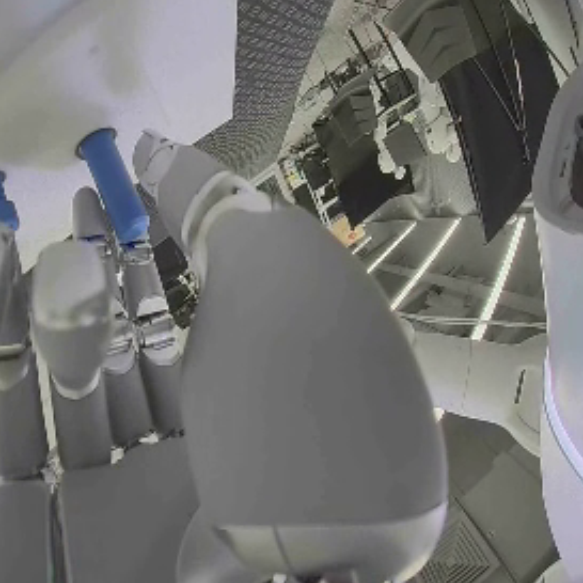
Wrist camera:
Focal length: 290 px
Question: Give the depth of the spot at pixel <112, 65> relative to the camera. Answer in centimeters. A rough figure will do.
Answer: It's about 7 centimeters away.

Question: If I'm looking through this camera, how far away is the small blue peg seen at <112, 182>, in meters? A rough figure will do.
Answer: I'd say 0.10 meters.

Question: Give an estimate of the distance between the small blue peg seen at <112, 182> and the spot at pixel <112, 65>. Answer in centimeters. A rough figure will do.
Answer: Straight line: 4 centimeters.

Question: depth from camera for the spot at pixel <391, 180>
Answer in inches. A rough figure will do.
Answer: Close to 113 inches.

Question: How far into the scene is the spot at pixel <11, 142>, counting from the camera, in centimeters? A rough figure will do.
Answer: 6 centimeters from the camera.

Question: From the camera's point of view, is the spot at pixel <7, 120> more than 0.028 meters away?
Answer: yes

